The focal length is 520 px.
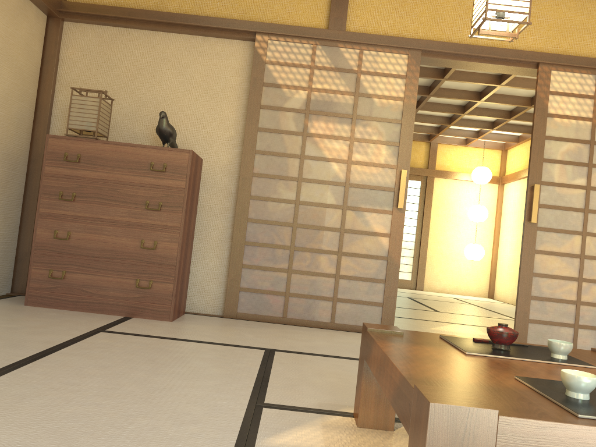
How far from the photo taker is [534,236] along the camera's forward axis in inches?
159

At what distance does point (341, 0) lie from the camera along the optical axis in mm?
4166

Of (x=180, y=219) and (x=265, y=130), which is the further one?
(x=265, y=130)

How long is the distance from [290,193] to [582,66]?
2508 millimetres

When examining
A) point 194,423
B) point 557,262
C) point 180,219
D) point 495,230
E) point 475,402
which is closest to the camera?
point 475,402

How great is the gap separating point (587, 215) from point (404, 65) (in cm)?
185

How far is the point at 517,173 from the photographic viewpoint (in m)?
9.30

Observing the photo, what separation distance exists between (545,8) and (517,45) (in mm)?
387

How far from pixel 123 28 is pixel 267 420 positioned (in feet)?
11.7

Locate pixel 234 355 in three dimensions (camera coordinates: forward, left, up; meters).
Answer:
(2.73, 0.33, -0.70)

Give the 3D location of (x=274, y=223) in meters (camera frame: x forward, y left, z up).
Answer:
(4.03, 0.18, 0.00)

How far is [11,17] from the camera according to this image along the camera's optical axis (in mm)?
3668

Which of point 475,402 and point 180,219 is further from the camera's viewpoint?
point 180,219

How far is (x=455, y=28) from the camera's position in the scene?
4.21 meters

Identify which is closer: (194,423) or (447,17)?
(194,423)

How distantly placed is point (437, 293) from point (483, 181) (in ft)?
7.33

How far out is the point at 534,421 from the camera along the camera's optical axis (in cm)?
96

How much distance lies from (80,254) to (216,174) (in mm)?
1197

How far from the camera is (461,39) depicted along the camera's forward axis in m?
4.20

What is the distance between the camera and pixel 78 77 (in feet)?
13.7

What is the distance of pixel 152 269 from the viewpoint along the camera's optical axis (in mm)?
3540

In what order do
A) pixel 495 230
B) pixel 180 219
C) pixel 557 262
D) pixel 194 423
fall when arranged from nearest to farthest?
pixel 194 423 < pixel 180 219 < pixel 557 262 < pixel 495 230

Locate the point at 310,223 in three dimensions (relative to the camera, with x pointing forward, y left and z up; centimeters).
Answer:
(404, -10, 0)
